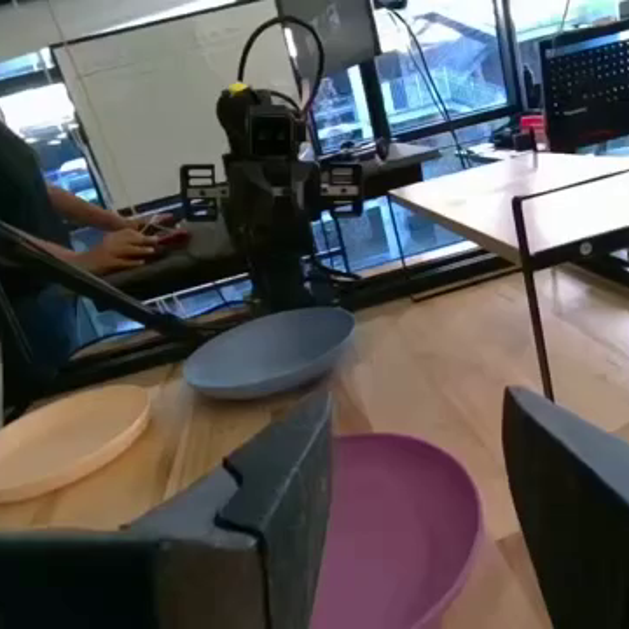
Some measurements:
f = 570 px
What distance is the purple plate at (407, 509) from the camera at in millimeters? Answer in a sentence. The camera is separated from the purple plate at (407, 509) by 363 mm.
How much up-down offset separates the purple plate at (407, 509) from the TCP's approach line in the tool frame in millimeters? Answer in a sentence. According to the wrist camera, the purple plate at (407, 509) sits relative to the claw's center line at 188 mm down.
